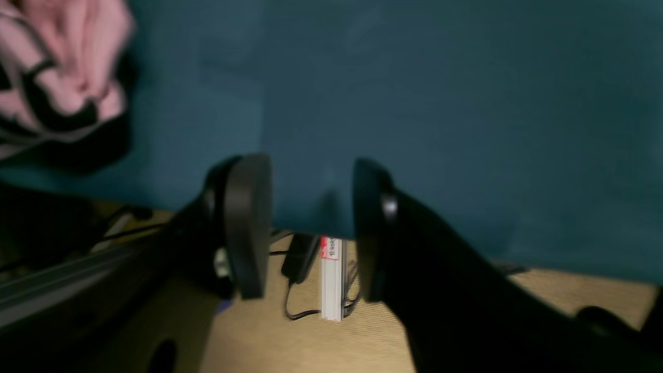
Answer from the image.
Q1. Looking at this photo, what's the depth of pixel (348, 27)? In centimetres, please. Leave out the unit.
A1. 13.3

Q2. Are the camera and pixel (495, 222) separated by more than 20 cm? True or false?
A2. False.

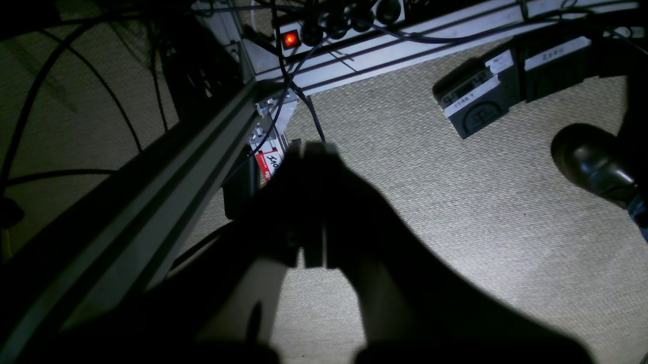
Q3. Looking at this photo, what's the depth of the black shoe at (590, 162)? In centimetres, please. Leave out the unit.
A3. 56.0

Q4. Are the camera and the red light at (290, 38) separated by more than 30 cm? True or false?
A4. True.

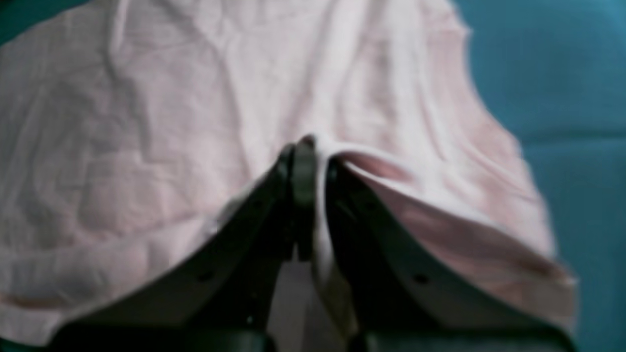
Q5. Looking at this photo, what's the depth of pixel (221, 259)? In centimetres, please. Leave out the unit.
A5. 6.3

Q6. Are the camera and the fabric at (142, 121) separated by more than 20 cm? True or false?
A6. True.

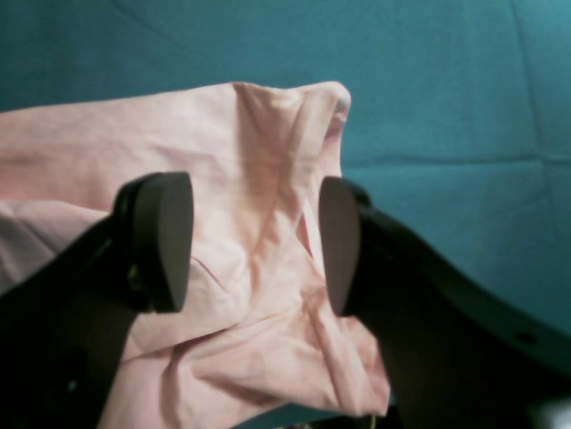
Q7. Looking at this photo, what's the depth of the T-shirt at (253, 179)? In centimetres, please. Leave out the unit.
A7. 20.7

Q8. Are the camera and pixel (298, 406) separated by more than 50 cm? True or false?
A8. False.

